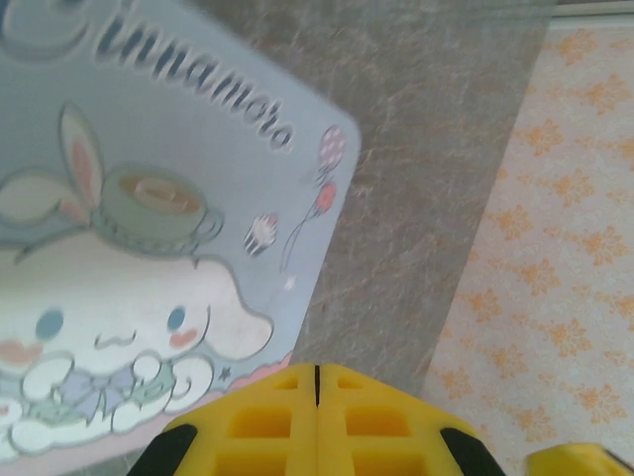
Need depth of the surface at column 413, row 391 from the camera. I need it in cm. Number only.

59.4

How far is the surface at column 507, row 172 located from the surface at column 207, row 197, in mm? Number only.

639

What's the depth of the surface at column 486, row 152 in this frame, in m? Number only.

0.521

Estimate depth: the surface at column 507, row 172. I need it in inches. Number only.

25.1

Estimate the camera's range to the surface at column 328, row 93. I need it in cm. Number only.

25.2

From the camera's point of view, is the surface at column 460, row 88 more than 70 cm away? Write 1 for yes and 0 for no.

0

